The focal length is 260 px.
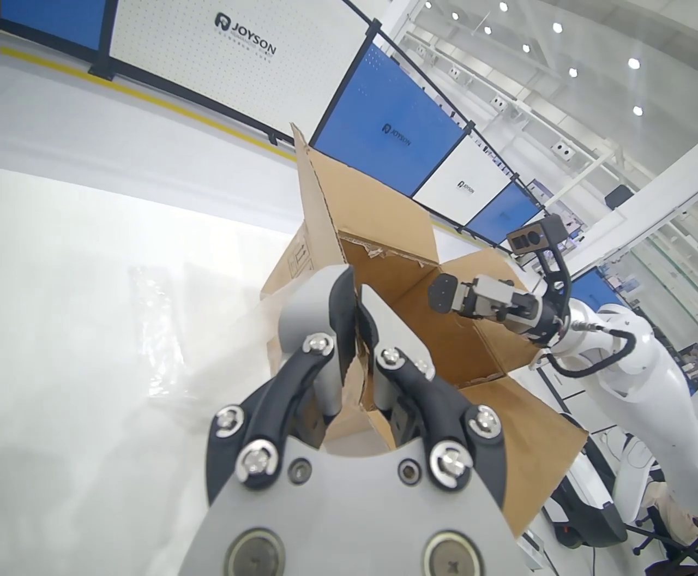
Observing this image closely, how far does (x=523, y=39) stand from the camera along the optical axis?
550.1 centimetres

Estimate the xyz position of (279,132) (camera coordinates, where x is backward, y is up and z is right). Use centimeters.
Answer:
(-212.0, 128.3, -63.2)

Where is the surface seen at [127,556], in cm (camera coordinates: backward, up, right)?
(-18.1, -21.6, -18.3)

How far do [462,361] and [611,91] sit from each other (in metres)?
8.378

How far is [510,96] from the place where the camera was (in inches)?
241.47

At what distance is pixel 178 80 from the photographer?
64.04 inches

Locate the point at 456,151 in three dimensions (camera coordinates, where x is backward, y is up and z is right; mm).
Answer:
(-2793, 1480, 1092)

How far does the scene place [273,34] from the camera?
160.2cm

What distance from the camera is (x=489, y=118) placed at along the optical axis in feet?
20.769

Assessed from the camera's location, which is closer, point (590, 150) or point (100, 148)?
point (100, 148)

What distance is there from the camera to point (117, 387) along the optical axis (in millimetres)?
246

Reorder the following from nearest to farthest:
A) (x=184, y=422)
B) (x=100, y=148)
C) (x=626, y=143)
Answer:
(x=184, y=422) → (x=100, y=148) → (x=626, y=143)

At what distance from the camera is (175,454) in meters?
0.242

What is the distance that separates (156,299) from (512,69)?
9030mm

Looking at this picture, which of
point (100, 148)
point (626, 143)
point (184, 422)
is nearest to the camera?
point (184, 422)

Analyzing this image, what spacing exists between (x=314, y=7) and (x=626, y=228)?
6.698 metres

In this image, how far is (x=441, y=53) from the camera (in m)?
6.304

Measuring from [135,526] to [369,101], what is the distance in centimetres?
264.7

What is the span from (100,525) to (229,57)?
2.328m

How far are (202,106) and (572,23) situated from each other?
717.5 cm

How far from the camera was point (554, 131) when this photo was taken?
597.0 cm

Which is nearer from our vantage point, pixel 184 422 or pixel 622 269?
pixel 184 422

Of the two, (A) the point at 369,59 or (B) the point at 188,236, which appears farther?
(A) the point at 369,59
